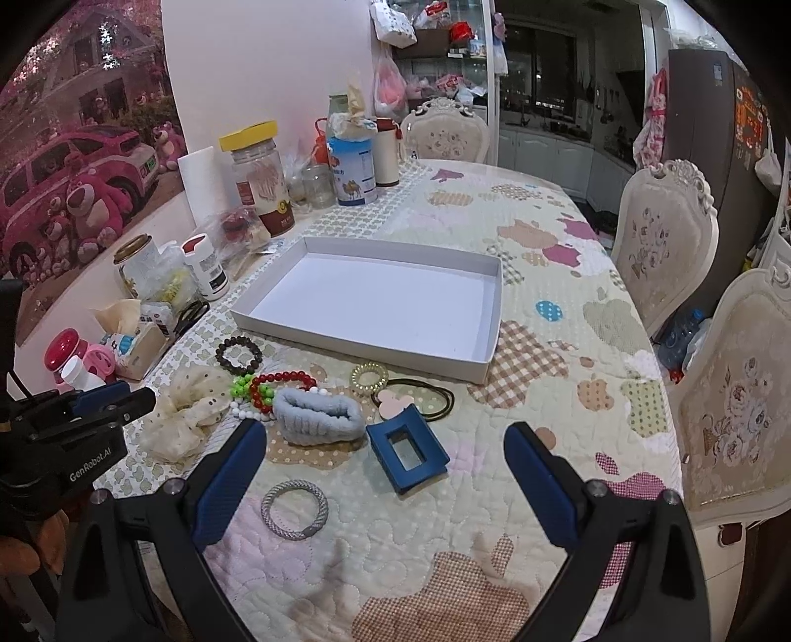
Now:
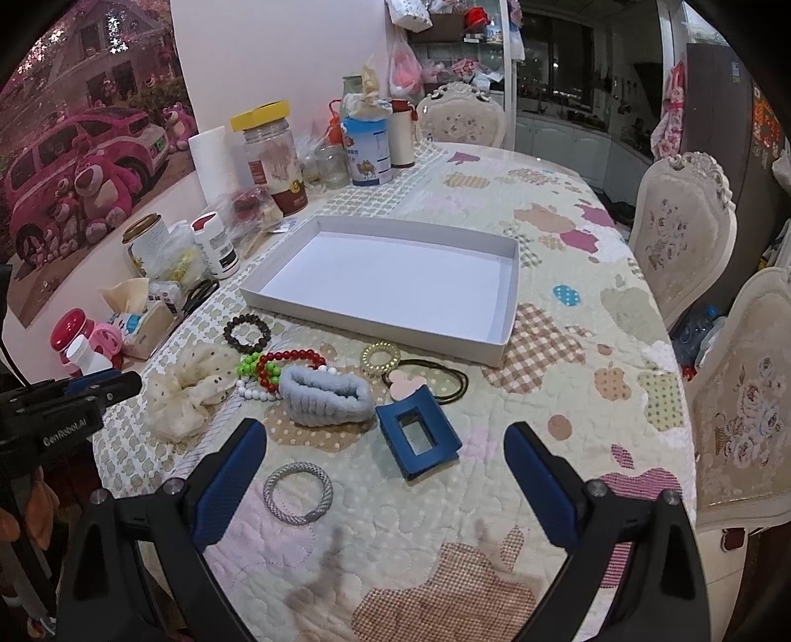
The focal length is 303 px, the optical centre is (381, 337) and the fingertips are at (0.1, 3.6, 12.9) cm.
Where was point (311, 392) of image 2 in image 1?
[303, 413]
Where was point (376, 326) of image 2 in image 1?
[364, 347]
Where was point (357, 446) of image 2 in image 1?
[349, 463]
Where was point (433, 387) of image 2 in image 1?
[420, 406]
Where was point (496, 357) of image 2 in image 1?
[480, 375]
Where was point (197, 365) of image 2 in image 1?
[191, 387]
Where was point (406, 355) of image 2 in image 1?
[394, 375]
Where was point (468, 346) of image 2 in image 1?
[454, 365]
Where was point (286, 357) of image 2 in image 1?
[278, 378]
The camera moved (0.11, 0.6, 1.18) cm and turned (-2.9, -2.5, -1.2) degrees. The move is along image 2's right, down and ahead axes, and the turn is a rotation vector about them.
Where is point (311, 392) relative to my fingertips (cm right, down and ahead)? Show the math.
In image 1: (303, 413)
Lens distortion: small
With the camera's turn undone = (303, 413) rotated by (2.9, 2.5, 1.2) degrees = (316, 395)
Disparity in x = 316 − 311 = 5 px, too small to triangulate
Estimated depth ≈ 23.6 cm
Right of the camera ≈ -5.6 cm
Down from the camera ≈ 4.4 cm
From the fingertips = (right, down, depth) − fingertips = (-5.6, 4.4, 23.6) − (0.1, 3.6, 12.9) = (-5.7, 0.8, 10.7) cm
Between the fingers? no
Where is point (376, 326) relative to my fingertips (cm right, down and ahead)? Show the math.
In image 1: (364, 347)
Lens distortion: small
With the camera's turn undone = (364, 347) rotated by (2.9, 2.5, 1.2) degrees = (377, 331)
Disparity in y = 331 − 326 = 5 px, too small to triangulate
Estimated depth ≈ 30.4 cm
Right of the camera = (x − centre x) × depth ÷ focal length = (376 − 381) × 30.4 ÷ 303 = -0.5 cm
Down from the camera = (y − centre y) × depth ÷ focal length = (326 − 337) × 30.4 ÷ 303 = -1.1 cm
From the fingertips = (right, down, depth) − fingertips = (-0.5, -1.1, 30.4) − (0.1, 3.6, 12.9) = (-0.6, -4.7, 17.5) cm
Between the fingers? no
